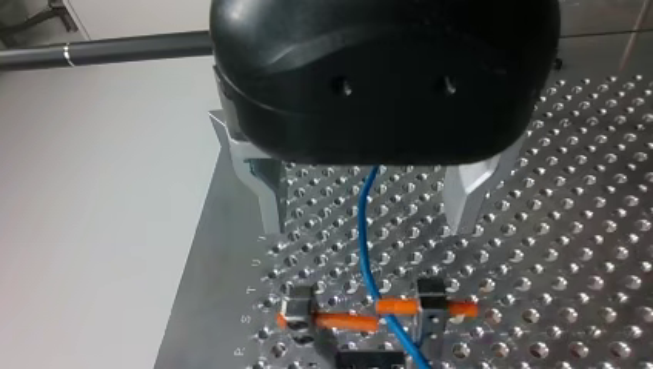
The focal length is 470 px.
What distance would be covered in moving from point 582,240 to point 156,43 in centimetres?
51.6

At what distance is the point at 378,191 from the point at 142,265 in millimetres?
178

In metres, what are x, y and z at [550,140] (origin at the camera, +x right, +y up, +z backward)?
(0.163, 0.044, -0.350)

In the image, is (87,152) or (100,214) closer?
(100,214)

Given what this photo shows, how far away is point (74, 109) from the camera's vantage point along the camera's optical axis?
0.499m

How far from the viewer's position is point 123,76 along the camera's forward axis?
53.6 cm

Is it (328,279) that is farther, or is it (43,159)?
(43,159)

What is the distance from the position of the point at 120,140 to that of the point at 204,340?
0.254 m

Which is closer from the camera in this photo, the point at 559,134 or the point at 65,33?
the point at 559,134

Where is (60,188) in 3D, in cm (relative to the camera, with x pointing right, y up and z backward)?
(-23.7, 0.9, -41.2)

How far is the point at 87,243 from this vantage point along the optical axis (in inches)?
14.26

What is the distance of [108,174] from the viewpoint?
415 millimetres

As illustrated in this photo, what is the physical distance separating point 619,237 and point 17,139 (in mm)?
532

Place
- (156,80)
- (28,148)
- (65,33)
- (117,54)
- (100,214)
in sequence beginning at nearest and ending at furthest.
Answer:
(100,214) < (28,148) < (156,80) < (117,54) < (65,33)

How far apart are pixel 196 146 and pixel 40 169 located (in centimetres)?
14.9

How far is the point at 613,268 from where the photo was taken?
0.275 m

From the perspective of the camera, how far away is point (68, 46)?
591 millimetres

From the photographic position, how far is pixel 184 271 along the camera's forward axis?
312mm

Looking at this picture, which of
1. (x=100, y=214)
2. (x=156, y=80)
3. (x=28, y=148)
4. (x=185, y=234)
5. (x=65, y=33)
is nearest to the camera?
(x=185, y=234)

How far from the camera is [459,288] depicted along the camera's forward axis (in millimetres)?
278

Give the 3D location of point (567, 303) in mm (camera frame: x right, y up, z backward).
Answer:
(132, -59, -263)

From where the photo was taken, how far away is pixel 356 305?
0.279 meters

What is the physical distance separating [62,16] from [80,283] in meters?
2.049
